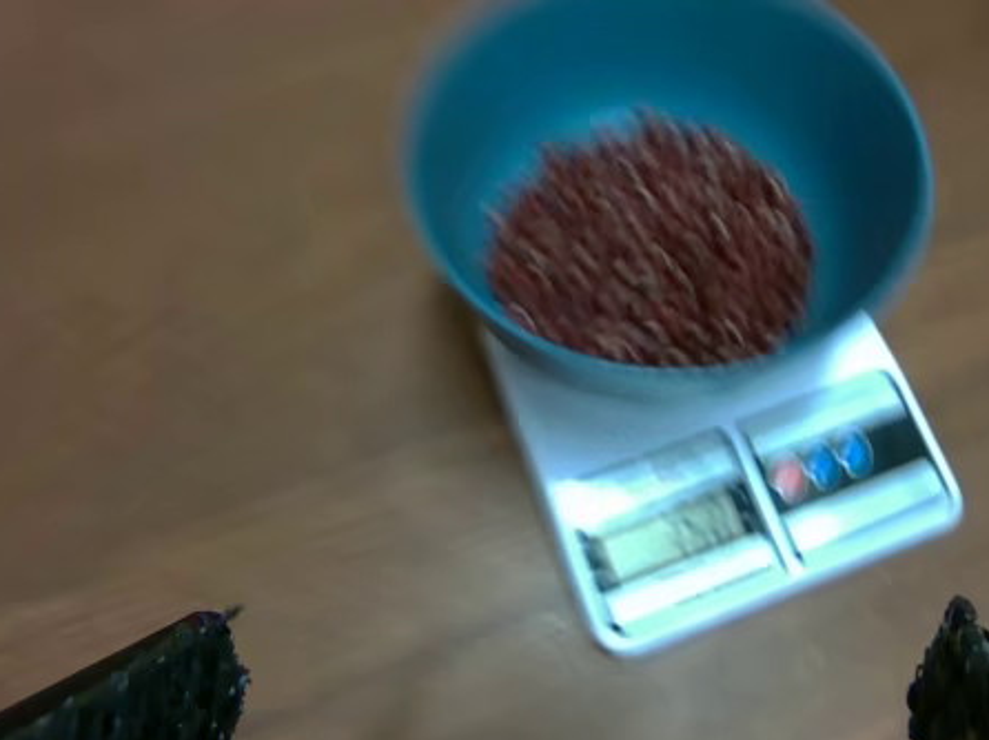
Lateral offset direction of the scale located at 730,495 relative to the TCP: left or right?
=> right
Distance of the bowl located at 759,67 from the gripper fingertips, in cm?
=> 25 centimetres
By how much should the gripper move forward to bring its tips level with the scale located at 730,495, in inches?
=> 6 inches
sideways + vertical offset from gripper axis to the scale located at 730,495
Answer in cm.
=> 5 centimetres to the right, then 8 centimetres down
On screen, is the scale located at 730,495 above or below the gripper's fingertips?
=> above
